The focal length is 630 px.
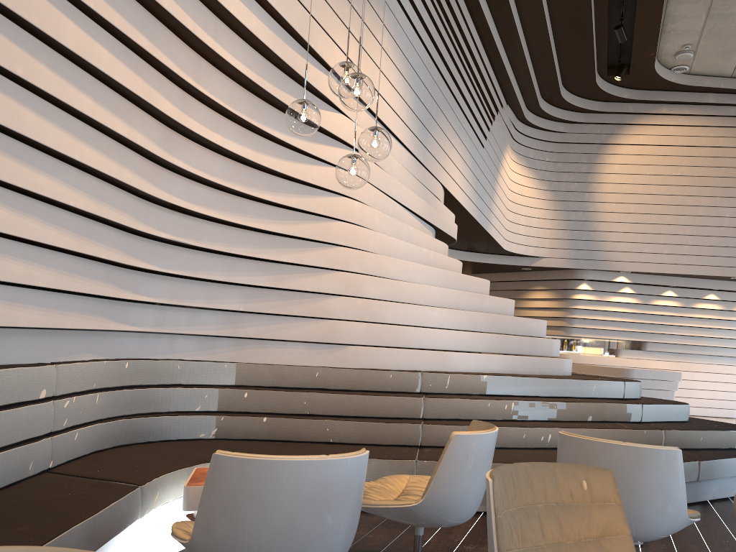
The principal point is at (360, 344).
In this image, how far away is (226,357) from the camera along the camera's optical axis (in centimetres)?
441

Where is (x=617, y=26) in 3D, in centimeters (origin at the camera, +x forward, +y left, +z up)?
(922, -373, 463)

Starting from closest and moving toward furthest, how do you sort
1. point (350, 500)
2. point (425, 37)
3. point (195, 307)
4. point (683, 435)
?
point (350, 500)
point (195, 307)
point (683, 435)
point (425, 37)

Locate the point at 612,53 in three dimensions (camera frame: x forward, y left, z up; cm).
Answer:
(1042, -413, 479)

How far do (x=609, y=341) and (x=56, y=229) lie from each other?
12.2 meters

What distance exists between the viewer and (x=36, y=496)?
2.69 m

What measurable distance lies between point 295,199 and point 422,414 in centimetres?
182

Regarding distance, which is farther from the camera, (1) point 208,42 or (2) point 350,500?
(1) point 208,42

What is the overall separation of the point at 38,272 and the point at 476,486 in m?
2.15

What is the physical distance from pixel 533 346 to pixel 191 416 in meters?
3.29

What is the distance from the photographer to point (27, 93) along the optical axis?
7.73ft

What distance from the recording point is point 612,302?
40.6 ft

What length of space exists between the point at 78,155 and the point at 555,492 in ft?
7.63

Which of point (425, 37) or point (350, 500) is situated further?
point (425, 37)

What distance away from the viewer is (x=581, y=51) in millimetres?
9760

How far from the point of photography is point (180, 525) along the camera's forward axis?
233 cm

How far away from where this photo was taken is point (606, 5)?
875 centimetres

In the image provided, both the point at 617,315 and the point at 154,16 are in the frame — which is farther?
the point at 617,315

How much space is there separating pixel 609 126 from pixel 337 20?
916 cm

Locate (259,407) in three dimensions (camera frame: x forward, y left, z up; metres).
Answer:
(4.43, 0.71, -0.44)

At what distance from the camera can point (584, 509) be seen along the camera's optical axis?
2.13m

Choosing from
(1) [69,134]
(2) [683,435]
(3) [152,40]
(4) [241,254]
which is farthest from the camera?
(2) [683,435]

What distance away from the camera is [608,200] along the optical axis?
11.8 meters
